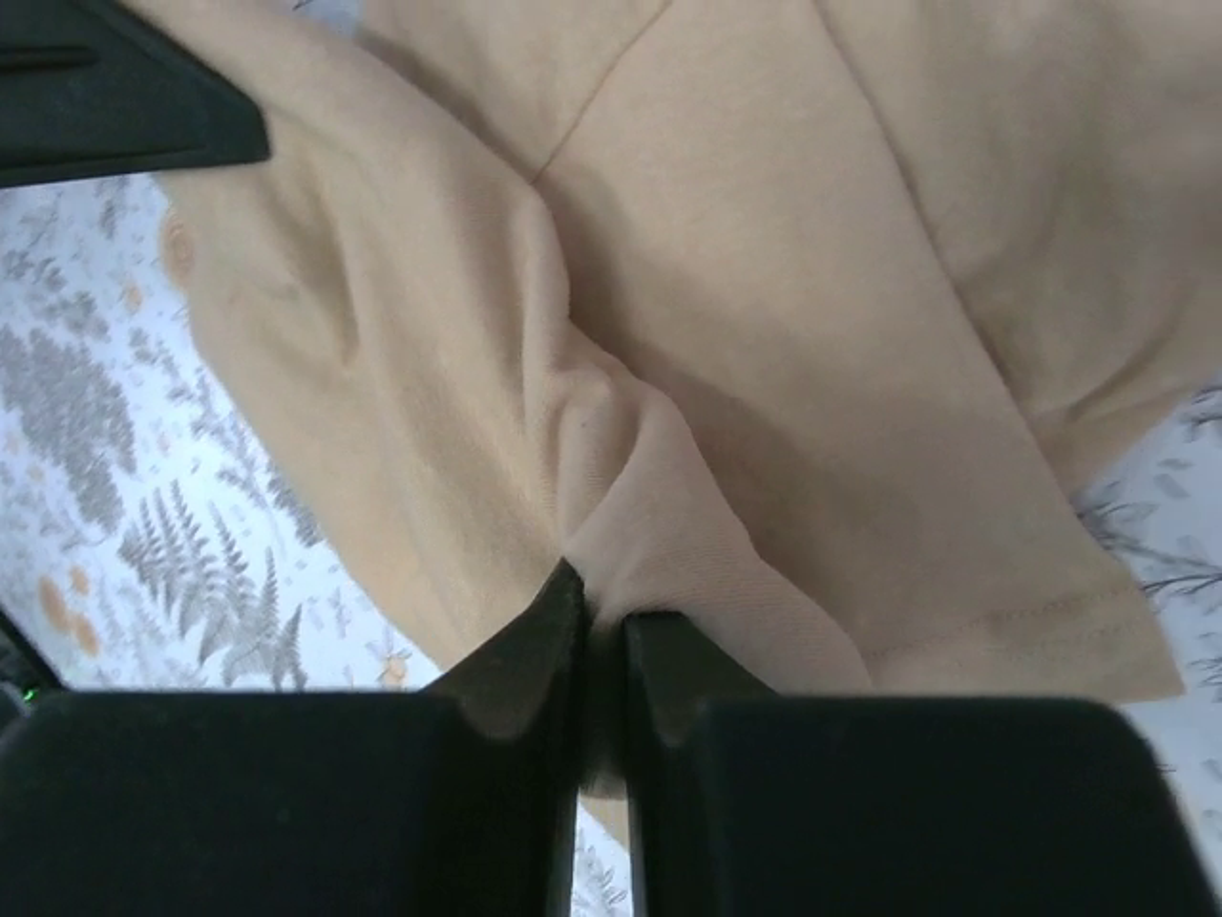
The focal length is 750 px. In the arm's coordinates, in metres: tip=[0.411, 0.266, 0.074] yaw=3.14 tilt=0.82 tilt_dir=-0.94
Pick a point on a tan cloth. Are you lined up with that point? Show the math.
Tan cloth: at (726, 554)
Spot straight below the gripper: (707, 507)
Offset right in the image ≈ 0.031 m
Offset up in the image ≈ 0.011 m (measured in the arm's xy plane; from this camera angle, the point appears below the landing spot)
Image right, in the arm's axes = (cos(yaw), sin(yaw)) = (cos(3.14), sin(3.14)) = (-1.000, 0.002)
Image up, in the arm's axes = (-sin(yaw), cos(yaw)) = (-0.002, -1.000)
Move = offset right * image right + offset up * image up = 0.031 * (-1.000, 0.002) + 0.011 * (-0.002, -1.000) = (-0.031, -0.011) m
Target = tip + move = (0.411, 0.266) + (-0.031, -0.011) = (0.380, 0.255) m
Length of the move = sqrt((-0.031)^2 + (-0.011)^2) = 0.033 m
Lined up (within 0.02 m)? 0.033 >= 0.02, so no
